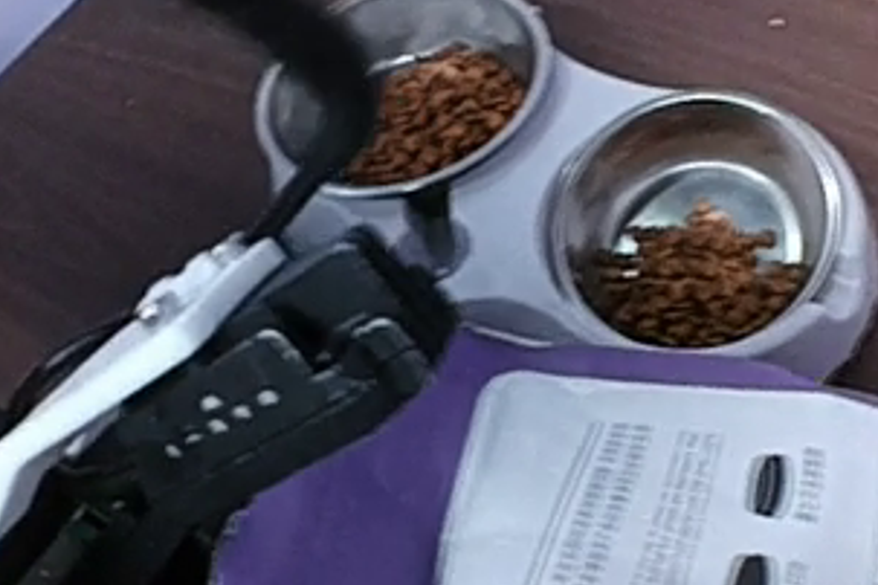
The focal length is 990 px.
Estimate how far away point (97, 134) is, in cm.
58.7
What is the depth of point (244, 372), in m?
0.136
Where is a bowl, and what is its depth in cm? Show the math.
Location: (722, 152)
Endpoints: (546, 221), (841, 221)
Size in the image = 841 − 546 = 295 px
True size ≈ 11.9 cm
Depth = focal length × true size / size in the image = 990 × 11.9 / 295 = 39.9 cm
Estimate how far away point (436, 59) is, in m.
0.486
